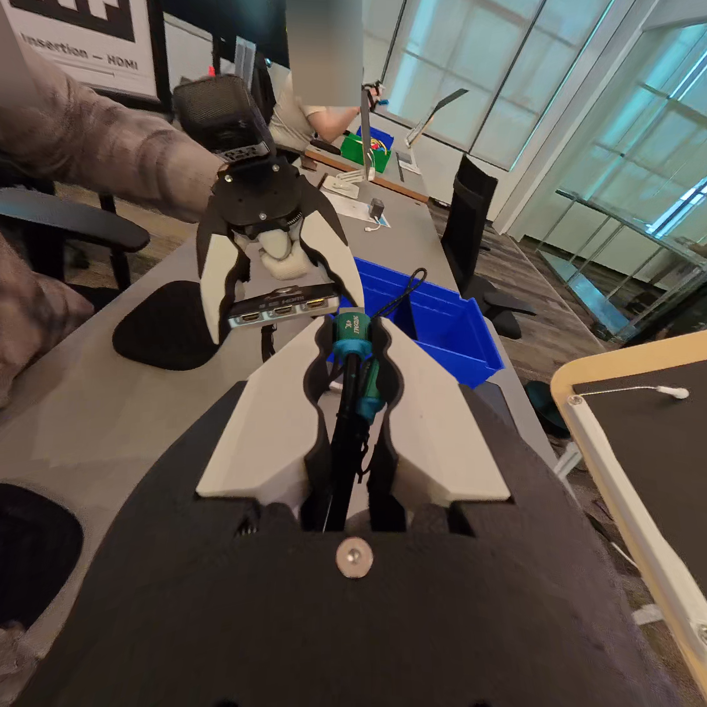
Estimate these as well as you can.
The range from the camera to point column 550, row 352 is 242.1 cm.
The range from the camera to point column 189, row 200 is 33.5 cm.
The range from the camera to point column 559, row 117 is 409.1 cm.
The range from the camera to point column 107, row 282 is 142.9 cm.
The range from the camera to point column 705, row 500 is 23.7 cm.
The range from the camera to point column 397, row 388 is 9.7 cm.
